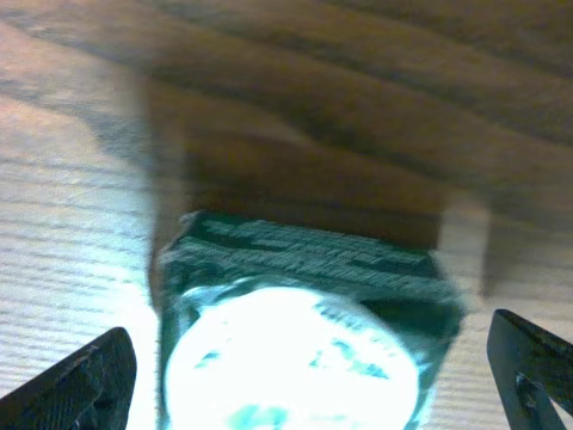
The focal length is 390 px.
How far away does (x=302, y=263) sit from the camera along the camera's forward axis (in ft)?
0.263

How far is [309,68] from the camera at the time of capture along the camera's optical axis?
86 millimetres

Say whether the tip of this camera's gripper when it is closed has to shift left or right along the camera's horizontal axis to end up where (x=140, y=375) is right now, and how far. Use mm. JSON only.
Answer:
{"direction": "left", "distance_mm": 37}

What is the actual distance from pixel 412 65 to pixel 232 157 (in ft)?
0.151

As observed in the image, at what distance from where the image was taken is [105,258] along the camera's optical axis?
10.5 cm

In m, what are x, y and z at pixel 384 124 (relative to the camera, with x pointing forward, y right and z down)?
(0.089, 0.023, -0.021)

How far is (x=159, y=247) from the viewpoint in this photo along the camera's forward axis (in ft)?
0.337

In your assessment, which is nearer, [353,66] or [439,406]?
[353,66]

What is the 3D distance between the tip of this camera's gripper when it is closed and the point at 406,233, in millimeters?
41

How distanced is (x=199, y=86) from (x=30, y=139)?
0.143ft

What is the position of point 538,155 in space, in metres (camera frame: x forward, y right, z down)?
(0.090, 0.060, -0.014)

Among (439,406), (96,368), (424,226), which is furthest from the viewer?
(439,406)

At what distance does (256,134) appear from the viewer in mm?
91

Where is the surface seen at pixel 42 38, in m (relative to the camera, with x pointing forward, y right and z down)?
(0.086, -0.054, -0.039)

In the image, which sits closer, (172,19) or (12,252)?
(172,19)

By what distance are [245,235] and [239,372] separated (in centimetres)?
2.9

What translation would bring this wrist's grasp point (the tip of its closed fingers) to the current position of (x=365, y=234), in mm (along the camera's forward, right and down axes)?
(4, 17, -29)

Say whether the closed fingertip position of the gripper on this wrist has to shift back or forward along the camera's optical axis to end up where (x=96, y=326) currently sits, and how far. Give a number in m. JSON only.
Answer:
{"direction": "forward", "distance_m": 0.018}

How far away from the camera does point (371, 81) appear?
0.086 metres

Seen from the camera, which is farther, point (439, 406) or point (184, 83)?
point (439, 406)

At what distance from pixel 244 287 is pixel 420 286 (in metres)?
0.036

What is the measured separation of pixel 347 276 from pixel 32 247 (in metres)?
0.084

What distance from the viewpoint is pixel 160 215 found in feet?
0.327

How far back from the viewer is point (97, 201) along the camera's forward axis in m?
0.099

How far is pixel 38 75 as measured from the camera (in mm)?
89

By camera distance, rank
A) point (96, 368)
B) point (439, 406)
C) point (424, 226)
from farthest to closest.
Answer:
point (439, 406) → point (424, 226) → point (96, 368)

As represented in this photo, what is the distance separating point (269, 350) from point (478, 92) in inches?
2.87
